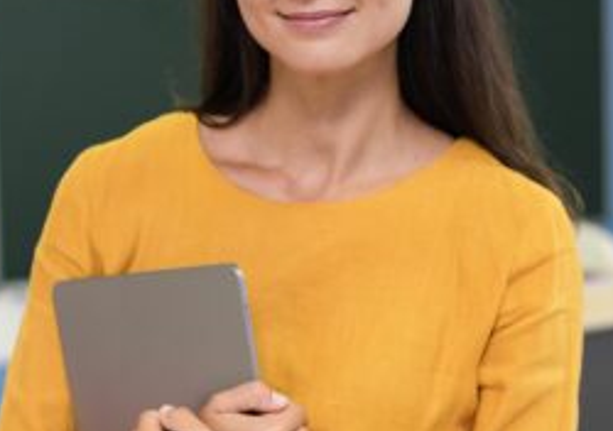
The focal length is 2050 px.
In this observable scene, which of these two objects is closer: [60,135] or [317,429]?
[317,429]

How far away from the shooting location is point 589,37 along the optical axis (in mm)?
7111

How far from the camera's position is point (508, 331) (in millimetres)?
1365

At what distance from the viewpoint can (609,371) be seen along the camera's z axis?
493 cm

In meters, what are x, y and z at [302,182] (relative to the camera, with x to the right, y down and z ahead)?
(0.00, -0.02, 1.42)

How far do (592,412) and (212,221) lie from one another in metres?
3.54

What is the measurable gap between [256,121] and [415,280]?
0.17 m

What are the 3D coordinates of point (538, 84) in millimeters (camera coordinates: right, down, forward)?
(780, -443, 6888)

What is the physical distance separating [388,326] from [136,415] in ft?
0.58

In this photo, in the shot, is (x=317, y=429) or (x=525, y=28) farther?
(x=525, y=28)

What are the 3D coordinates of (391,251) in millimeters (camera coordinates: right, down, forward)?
(57, 24, 1393)

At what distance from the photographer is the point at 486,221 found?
1.39m

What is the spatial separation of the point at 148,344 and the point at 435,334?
0.63 ft

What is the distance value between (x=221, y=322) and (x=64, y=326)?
109 mm

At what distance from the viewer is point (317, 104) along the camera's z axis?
4.68 ft

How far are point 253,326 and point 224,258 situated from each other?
0.17 feet

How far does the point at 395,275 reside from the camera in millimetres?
1387

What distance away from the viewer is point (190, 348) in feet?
4.35

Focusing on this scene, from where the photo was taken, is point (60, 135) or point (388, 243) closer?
point (388, 243)

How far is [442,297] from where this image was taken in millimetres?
1376

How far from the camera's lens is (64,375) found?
4.59ft
